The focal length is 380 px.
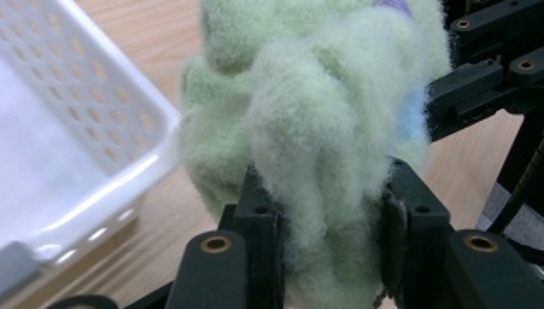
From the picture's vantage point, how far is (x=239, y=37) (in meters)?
0.083

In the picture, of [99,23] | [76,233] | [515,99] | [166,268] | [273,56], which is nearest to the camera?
[273,56]

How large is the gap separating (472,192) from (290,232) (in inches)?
11.85

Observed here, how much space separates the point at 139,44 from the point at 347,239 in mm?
239

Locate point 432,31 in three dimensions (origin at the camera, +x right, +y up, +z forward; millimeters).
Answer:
(57, 43, 128)

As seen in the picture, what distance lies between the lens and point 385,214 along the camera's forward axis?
0.079 metres

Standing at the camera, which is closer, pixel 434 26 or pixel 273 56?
pixel 273 56

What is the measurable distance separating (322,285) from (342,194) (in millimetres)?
22

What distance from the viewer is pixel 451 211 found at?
0.299 m

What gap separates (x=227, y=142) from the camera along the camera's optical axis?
3.43 inches

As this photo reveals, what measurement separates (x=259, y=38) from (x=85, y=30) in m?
0.103

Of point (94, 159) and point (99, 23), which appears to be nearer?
point (94, 159)

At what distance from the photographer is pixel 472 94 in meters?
0.134

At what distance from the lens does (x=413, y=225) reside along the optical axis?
66 mm

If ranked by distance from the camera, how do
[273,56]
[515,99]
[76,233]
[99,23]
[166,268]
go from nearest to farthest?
[273,56] → [76,233] → [515,99] → [166,268] → [99,23]

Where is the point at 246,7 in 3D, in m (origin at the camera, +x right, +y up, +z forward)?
(-0.006, 0.032, 0.082)

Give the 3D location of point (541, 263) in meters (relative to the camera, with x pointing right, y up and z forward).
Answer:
(0.851, -0.344, 1.121)

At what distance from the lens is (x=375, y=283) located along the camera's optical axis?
0.270 ft

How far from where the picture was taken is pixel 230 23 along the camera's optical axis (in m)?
0.082

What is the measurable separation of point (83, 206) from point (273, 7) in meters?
0.083

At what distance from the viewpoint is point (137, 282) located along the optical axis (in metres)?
0.189

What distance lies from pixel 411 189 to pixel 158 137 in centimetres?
10.9

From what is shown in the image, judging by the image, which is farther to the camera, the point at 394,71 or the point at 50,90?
the point at 50,90
